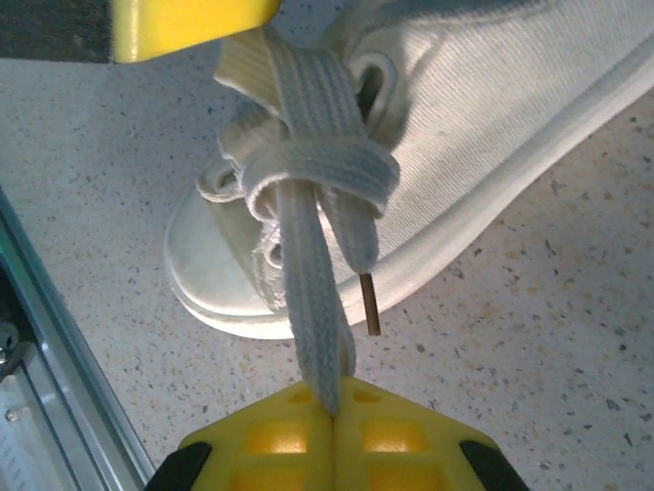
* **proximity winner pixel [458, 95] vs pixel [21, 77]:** Pixel [458, 95]
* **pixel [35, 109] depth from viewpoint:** 0.328 m
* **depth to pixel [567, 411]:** 0.148 m
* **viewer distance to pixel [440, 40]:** 0.089 m
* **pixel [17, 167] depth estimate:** 0.339 m
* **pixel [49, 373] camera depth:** 0.314 m
